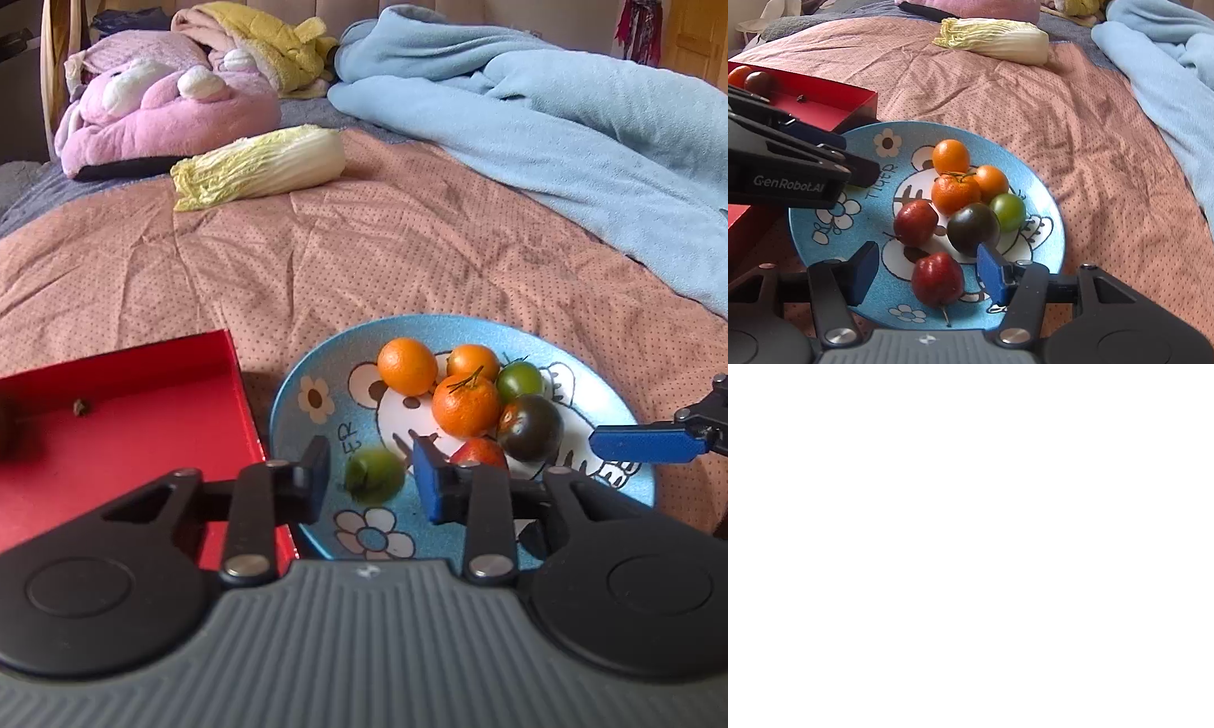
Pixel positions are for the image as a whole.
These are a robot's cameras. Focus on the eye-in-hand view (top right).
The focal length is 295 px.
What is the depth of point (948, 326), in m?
0.16
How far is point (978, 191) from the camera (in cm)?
22.3
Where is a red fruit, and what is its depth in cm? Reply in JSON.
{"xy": [937, 279], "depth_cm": 16.2}
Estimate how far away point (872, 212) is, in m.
0.22
